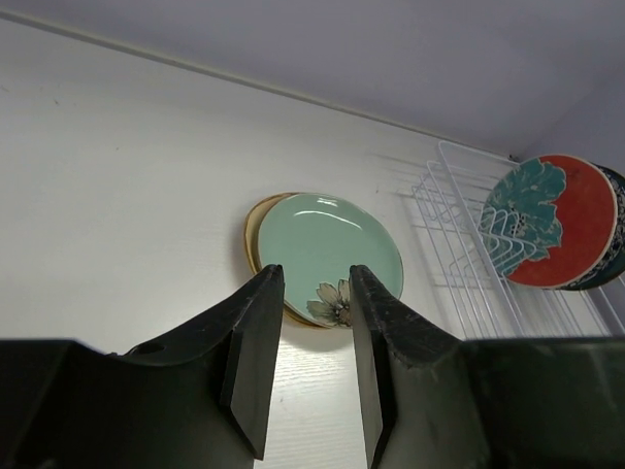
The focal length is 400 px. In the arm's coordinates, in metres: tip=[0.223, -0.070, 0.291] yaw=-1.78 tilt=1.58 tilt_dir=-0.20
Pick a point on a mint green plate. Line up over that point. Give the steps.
Mint green plate: pixel (328, 244)
Spot straight below the gripper: (182, 432)
Gap right in the picture ≈ 0.130 m
Gap up in the picture ≈ 0.233 m
Picture right, in the arm's axes = (cos(yaw), sin(yaw)) = (cos(-1.78), sin(-1.78)) = (-0.208, -0.978)
Picture up, in the arm's axes = (-sin(yaw), cos(yaw)) = (0.978, -0.208)
Move = gap right × picture right + gap up × picture up = 0.130 × (-0.208, -0.978) + 0.233 × (0.978, -0.208) = (0.201, -0.176) m
New position = tip + move = (0.223, -0.070) + (0.201, -0.176) = (0.424, -0.246) m
Length of the move = √(0.201² + (-0.176)²) = 0.267 m
Already lined up (within 0.02 m)? 0.267 ≥ 0.02, so no
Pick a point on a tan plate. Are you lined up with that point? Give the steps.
Tan plate: pixel (251, 244)
Spot straight below the gripper: (182, 432)
Gap right in the picture ≈ 0.030 m
Gap up in the picture ≈ 0.197 m
Picture right, in the arm's axes = (cos(yaw), sin(yaw)) = (cos(-1.78), sin(-1.78)) = (-0.208, -0.978)
Picture up, in the arm's axes = (-sin(yaw), cos(yaw)) = (0.978, -0.208)
Move = gap right × picture right + gap up × picture up = 0.030 × (-0.208, -0.978) + 0.197 × (0.978, -0.208) = (0.186, -0.070) m
New position = tip + move = (0.223, -0.070) + (0.186, -0.070) = (0.409, -0.140) m
Length of the move = √(0.186² + (-0.070)²) = 0.199 m
Lined up (within 0.02 m)? 0.199 ≥ 0.02, so no
